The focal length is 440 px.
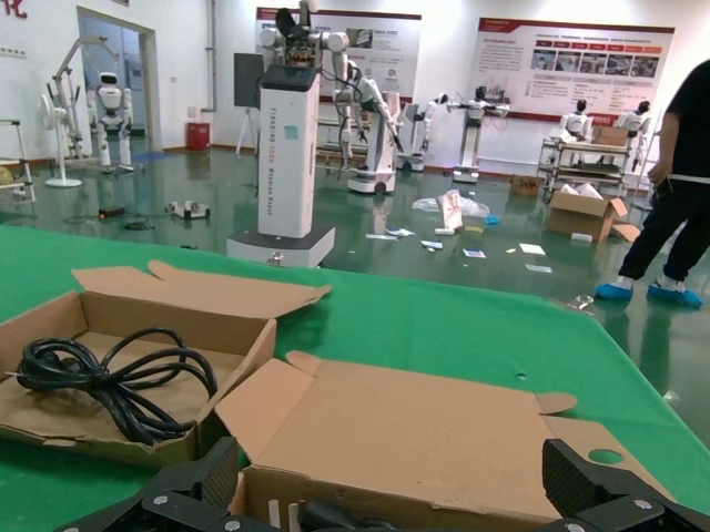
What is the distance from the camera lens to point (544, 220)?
16.509ft

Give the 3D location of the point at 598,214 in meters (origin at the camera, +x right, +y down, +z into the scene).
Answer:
(2.345, -0.527, 4.199)

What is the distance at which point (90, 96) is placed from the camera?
5272 millimetres

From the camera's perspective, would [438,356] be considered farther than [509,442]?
Yes

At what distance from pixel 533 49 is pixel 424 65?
1576 mm

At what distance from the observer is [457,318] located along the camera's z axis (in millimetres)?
656

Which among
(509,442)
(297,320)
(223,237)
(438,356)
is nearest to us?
(509,442)

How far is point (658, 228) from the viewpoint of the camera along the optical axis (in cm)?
252.6

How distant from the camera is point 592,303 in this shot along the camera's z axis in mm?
2800

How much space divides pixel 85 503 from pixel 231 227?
144.30 inches

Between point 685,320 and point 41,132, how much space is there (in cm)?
628.1

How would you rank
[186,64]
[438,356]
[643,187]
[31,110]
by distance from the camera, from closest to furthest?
[438,356], [31,110], [643,187], [186,64]

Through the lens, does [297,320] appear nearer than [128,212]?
Yes

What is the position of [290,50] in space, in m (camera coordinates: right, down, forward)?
(-0.387, -1.257, 2.487)

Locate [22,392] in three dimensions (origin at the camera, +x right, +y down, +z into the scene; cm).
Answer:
(-32.1, 12.0, 41.2)

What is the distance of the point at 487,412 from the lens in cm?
42.2

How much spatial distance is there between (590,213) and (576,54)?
130.27 inches

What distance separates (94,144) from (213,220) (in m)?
2.698

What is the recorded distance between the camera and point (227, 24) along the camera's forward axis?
258.91 inches

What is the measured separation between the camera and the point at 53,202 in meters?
4.158

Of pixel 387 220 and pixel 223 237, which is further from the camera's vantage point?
pixel 387 220

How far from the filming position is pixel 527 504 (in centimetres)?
28.9

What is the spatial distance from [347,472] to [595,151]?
6.421m
